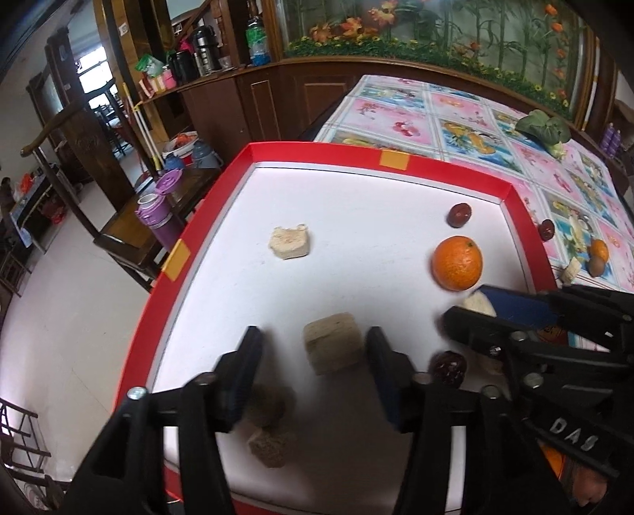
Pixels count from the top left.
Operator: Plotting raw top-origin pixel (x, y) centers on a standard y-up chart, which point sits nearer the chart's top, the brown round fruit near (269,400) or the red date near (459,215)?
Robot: the brown round fruit
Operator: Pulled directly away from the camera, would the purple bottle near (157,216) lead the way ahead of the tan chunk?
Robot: yes
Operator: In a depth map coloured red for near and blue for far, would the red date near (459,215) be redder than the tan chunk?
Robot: no
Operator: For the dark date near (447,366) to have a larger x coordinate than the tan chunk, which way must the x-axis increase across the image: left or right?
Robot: right
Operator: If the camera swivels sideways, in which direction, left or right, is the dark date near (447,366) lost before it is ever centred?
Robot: left
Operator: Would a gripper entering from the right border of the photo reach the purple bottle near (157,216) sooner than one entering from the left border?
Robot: no
